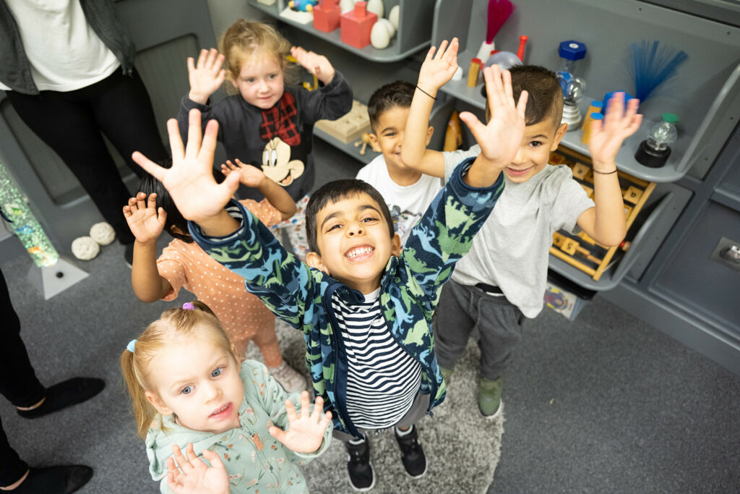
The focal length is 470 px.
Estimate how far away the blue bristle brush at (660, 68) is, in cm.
144.0
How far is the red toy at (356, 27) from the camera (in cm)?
193.7
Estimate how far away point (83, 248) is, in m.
2.062
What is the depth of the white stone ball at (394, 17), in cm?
196.4
